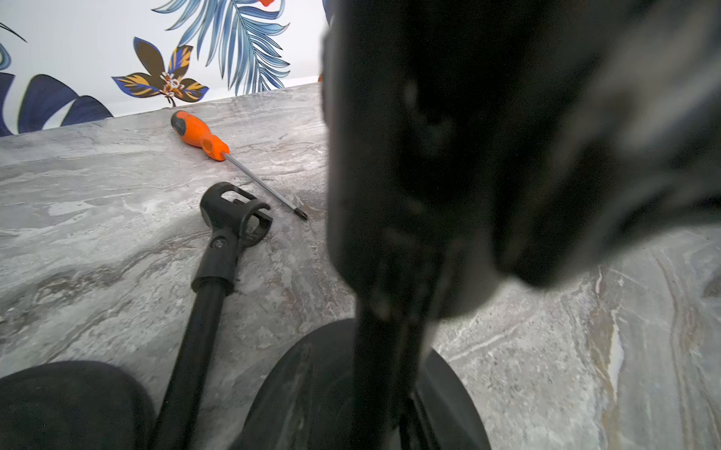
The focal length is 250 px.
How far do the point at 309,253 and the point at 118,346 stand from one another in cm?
12.3

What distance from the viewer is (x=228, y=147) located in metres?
0.329

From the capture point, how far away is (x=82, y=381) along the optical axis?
0.116 m

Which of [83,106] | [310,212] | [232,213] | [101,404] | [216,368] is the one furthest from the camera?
[83,106]

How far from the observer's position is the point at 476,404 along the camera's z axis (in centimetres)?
13.6

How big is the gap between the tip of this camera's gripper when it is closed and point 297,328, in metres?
0.077

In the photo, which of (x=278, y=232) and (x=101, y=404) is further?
(x=278, y=232)

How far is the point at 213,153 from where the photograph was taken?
0.961 feet

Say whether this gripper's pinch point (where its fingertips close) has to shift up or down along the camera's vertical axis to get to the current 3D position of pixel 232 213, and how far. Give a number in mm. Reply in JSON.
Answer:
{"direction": "up", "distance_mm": 50}

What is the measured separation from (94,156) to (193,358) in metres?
0.302

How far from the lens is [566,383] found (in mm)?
148

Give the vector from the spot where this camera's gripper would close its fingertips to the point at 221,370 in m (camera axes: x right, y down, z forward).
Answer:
(-0.074, 0.032, 0.044)

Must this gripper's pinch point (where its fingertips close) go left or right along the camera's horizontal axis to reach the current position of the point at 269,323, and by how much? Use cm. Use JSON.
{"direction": "left", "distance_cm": 5.5}

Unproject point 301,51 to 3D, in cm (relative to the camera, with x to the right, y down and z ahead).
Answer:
(-12.0, -33.8, 56.6)

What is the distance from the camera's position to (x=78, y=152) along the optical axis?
0.970 ft

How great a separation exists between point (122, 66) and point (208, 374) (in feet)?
1.527

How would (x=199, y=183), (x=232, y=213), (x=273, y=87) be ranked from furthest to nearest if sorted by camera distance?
(x=273, y=87) → (x=199, y=183) → (x=232, y=213)

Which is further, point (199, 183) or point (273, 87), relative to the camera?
point (273, 87)

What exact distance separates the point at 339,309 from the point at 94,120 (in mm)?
491

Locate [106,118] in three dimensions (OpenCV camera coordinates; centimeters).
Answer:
(-39.4, -13.9, 39.8)

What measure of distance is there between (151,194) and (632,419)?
38.8 cm

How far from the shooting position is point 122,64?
1.245ft

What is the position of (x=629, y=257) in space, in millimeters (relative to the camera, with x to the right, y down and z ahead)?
(249, 39, 229)

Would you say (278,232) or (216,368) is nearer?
(216,368)

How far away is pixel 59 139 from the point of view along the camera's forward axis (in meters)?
0.314

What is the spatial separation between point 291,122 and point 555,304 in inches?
15.25

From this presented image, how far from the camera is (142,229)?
0.702ft
